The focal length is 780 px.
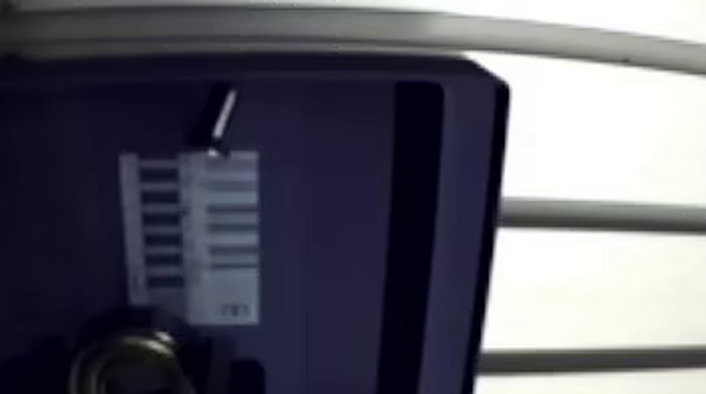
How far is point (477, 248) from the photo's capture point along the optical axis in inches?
7.40

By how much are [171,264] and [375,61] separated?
0.252ft

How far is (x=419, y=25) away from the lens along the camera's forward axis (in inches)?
7.84

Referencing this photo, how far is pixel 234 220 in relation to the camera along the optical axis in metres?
0.201

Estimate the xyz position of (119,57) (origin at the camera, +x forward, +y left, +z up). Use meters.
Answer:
(0.184, 0.057, 0.036)

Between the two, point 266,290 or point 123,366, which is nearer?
point 123,366

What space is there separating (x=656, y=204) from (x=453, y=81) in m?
0.089

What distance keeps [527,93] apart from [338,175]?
57mm

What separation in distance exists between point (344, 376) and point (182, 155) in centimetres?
8.1

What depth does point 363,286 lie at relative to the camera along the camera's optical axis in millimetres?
212

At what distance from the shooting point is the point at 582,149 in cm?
21.4

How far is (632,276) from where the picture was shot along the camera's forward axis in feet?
0.754

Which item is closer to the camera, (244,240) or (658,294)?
(244,240)

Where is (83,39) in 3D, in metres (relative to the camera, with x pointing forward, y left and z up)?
(0.190, 0.069, 0.042)

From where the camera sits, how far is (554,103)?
0.208 meters

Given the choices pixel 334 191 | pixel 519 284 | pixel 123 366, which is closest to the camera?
pixel 123 366

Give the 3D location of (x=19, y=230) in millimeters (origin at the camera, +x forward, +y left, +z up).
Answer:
(194, 90, -8)

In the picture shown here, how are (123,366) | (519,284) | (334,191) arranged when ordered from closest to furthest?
(123,366) < (334,191) < (519,284)

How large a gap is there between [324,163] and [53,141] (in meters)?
0.070

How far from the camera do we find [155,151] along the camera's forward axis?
192 mm

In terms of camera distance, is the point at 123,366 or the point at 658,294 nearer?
the point at 123,366

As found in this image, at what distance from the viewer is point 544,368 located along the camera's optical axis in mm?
240

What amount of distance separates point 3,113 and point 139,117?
0.037 metres
